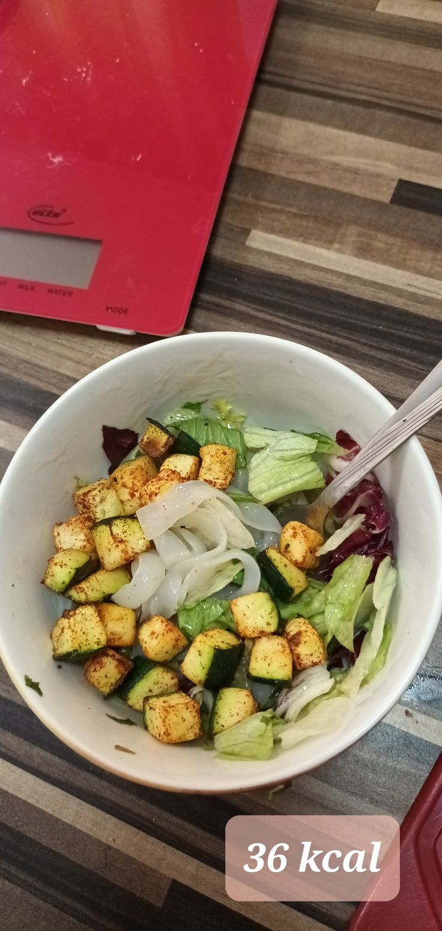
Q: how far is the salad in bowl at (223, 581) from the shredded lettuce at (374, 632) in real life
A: I get 2.2 inches.
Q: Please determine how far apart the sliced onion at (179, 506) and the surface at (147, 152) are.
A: About 7.1 inches.
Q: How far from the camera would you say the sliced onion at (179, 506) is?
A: It's roughly 10.6 inches from the lens.
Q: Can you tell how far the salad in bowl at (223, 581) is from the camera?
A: About 10.9 inches.
